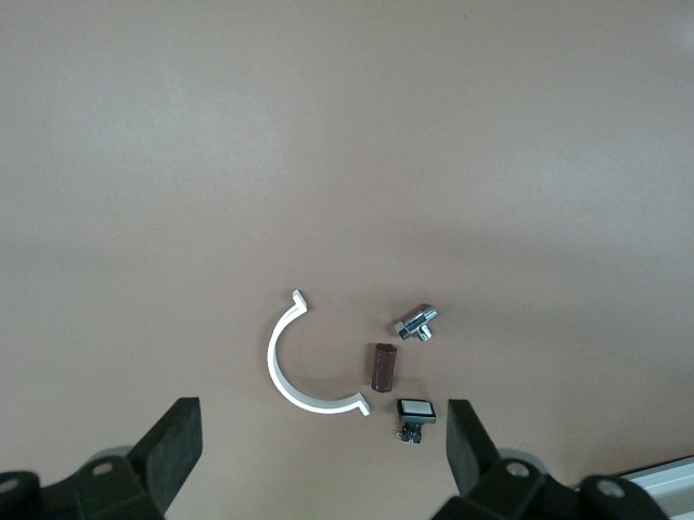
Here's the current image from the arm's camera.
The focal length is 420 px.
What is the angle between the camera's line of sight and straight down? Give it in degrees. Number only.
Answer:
11
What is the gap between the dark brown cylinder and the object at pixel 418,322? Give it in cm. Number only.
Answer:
2
